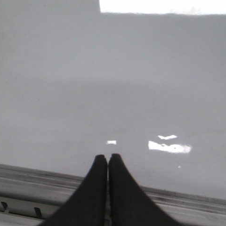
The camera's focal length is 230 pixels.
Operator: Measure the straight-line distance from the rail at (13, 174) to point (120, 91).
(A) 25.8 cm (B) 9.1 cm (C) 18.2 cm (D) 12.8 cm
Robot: B
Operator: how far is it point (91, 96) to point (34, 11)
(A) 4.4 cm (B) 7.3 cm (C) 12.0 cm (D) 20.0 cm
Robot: B
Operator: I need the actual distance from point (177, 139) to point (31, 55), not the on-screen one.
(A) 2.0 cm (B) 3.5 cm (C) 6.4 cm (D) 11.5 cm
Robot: D
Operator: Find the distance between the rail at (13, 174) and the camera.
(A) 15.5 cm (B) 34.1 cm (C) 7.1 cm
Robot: A
